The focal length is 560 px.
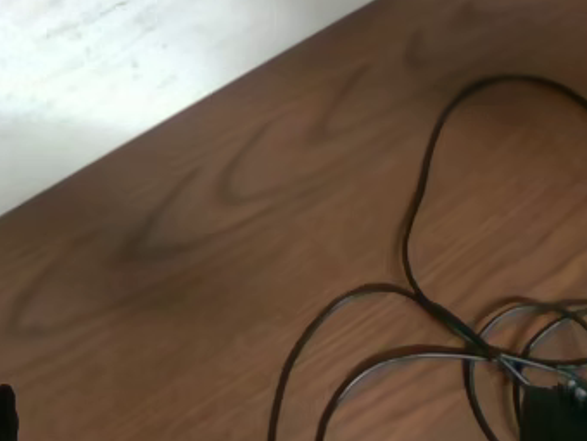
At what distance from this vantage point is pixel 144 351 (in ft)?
1.40

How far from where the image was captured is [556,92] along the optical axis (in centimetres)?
54.6

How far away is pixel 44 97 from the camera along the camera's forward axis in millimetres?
429

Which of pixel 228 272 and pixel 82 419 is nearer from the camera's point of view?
pixel 82 419

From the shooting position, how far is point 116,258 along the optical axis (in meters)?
0.46

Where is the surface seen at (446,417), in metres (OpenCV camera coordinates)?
(0.108, 0.139, 0.402)

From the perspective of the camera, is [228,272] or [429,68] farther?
[429,68]

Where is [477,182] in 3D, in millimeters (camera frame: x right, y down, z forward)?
(161, -33, 498)

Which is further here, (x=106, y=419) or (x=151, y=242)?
(x=151, y=242)

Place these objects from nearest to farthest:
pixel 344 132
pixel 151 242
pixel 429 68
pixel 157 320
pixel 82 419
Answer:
pixel 82 419, pixel 157 320, pixel 151 242, pixel 344 132, pixel 429 68

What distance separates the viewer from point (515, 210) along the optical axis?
1.587ft

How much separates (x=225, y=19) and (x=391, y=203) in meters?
0.22

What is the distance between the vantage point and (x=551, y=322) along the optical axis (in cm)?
43.6

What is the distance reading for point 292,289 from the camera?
45.0 cm

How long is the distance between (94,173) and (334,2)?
0.30 meters

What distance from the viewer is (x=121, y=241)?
0.47 m

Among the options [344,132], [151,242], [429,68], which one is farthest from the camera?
[429,68]

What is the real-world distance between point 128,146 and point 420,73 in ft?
0.96

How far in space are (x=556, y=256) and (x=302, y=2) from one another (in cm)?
32.7

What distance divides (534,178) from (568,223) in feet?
0.16

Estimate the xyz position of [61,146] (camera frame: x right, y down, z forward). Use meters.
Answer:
(-0.201, -0.064, 0.475)

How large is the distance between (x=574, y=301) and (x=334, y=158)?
0.23m

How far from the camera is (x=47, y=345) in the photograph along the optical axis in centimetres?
42.9
